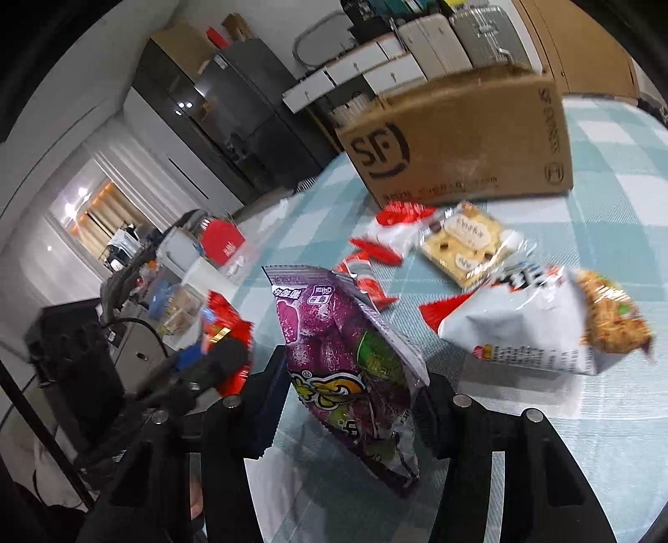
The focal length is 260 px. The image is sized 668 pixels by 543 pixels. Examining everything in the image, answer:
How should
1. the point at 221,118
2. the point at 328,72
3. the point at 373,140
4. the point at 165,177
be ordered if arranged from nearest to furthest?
the point at 373,140
the point at 328,72
the point at 221,118
the point at 165,177

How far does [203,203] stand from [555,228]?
3.87m

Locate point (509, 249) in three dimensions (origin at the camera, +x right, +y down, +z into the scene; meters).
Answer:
(0.122, -0.028, 0.160)

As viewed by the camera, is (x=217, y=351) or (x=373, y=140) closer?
(x=217, y=351)

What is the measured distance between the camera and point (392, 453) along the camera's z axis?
96 millimetres

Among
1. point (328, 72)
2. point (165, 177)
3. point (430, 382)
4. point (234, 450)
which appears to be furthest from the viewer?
point (165, 177)

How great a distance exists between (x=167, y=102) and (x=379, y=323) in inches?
132.10

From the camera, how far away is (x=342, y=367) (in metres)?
0.10

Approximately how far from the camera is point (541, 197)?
175 millimetres

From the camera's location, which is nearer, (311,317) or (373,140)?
(311,317)

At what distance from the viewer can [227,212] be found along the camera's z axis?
3.21m

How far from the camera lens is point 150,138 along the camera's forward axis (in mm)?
2256

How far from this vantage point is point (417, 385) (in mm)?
86

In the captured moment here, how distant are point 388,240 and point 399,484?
0.19 m

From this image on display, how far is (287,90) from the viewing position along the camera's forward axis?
1717 millimetres

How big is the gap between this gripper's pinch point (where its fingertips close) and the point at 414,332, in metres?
0.07

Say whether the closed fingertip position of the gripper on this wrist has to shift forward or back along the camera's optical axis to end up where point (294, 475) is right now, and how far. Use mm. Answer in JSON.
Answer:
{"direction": "forward", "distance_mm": 35}

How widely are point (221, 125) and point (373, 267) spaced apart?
2695 mm

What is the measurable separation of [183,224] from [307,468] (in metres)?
2.02

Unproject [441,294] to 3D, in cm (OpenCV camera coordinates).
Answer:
(7.5, 0.5, 18.7)

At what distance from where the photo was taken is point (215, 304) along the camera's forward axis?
170 mm

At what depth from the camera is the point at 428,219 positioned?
0.22 meters

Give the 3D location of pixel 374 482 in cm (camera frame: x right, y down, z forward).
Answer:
(2.0, 12.6, 12.9)

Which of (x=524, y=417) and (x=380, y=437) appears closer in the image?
(x=524, y=417)

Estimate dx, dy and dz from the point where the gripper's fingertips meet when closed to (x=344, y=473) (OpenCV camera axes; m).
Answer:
(-0.001, 0.093, 0.015)

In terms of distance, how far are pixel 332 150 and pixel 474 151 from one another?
7.435 feet

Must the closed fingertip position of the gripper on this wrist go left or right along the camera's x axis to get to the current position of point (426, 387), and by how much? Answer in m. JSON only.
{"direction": "right", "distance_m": 0.029}
